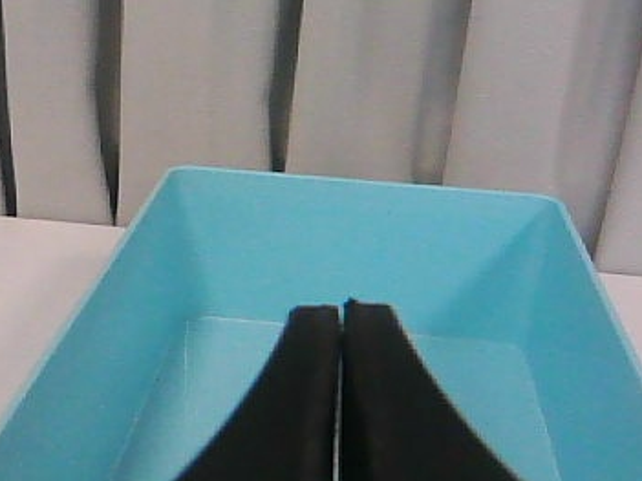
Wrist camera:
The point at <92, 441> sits 0.420 m from the camera.
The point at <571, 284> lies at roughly 0.488 m from the camera.
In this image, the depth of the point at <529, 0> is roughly 0.586 m.
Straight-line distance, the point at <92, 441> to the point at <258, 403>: 0.353 m.
